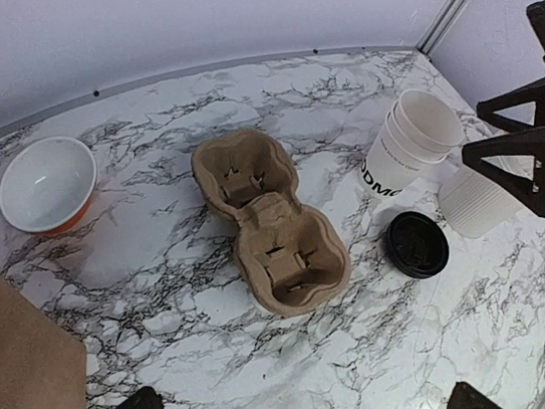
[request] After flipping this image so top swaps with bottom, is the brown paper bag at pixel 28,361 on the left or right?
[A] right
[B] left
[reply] B
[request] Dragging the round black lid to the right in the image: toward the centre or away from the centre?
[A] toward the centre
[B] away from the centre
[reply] B
